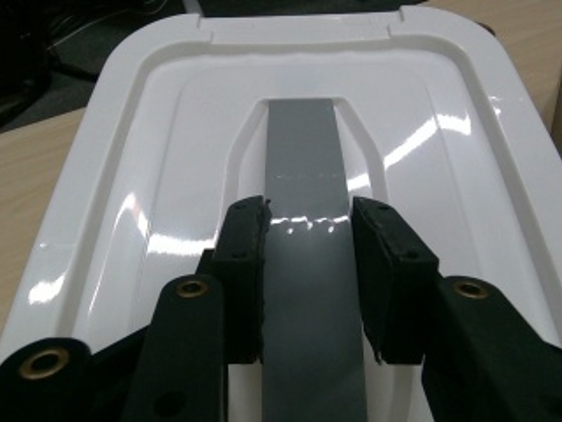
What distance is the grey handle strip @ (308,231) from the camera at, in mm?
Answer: 113 millimeters
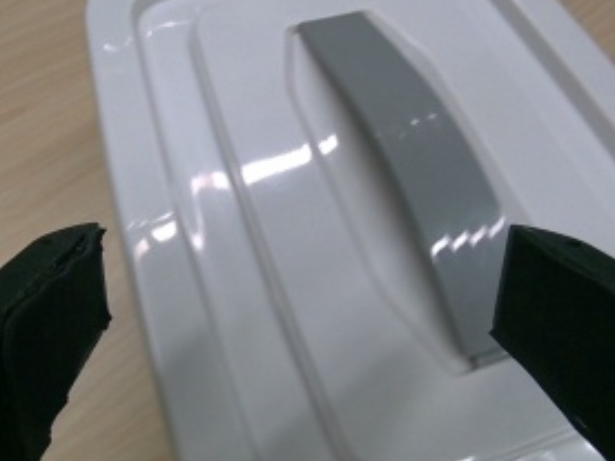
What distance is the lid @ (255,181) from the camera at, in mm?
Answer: 149 millimeters
